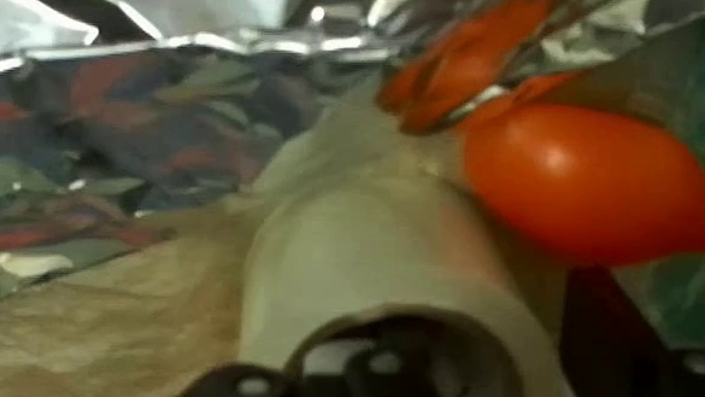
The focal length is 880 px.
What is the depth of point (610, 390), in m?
0.144
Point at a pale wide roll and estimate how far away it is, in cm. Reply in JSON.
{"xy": [372, 258], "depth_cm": 15.7}
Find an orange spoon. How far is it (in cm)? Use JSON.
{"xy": [581, 174], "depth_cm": 17.7}
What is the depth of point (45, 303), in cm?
19.2
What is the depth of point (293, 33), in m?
0.132
